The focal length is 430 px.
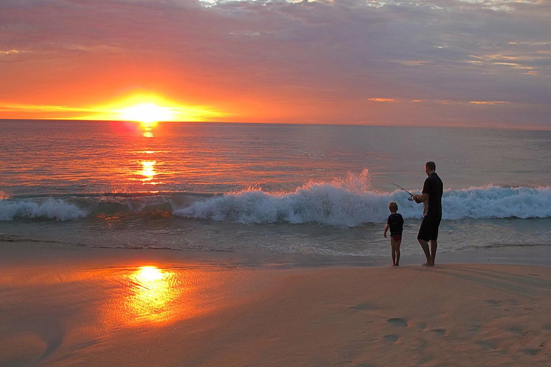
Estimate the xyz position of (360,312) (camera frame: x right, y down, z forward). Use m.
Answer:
(1.01, 1.53, 5.11)

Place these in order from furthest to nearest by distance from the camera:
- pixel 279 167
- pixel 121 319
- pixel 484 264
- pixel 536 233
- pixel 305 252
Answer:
pixel 279 167 > pixel 536 233 > pixel 305 252 > pixel 484 264 > pixel 121 319

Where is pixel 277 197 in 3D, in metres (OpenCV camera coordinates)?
(0.07, 0.48, 14.53)

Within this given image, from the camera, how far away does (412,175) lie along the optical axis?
24765 mm

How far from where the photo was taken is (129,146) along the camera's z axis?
44117 millimetres

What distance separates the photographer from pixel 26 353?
428 centimetres

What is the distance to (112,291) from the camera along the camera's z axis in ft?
20.5

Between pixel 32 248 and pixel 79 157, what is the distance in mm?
22872

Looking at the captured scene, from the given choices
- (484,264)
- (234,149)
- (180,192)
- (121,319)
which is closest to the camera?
(121,319)

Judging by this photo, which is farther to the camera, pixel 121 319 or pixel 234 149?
pixel 234 149

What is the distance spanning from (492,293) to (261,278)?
11.1ft

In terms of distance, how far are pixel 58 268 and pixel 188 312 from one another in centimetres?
367

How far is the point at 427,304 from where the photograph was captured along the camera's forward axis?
530 centimetres

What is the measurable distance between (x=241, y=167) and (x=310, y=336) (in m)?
22.0

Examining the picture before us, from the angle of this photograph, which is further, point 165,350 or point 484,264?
point 484,264

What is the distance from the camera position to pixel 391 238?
7.99m

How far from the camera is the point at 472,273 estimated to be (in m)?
6.84

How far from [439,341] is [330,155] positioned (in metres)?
31.9

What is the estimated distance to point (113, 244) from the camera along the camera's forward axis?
10058 mm

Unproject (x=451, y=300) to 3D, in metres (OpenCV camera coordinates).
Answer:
(2.22, 1.48, 5.41)

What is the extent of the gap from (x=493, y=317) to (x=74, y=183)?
18.4 metres

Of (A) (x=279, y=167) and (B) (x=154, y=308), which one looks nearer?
(B) (x=154, y=308)

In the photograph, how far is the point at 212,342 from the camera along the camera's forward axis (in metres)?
4.39
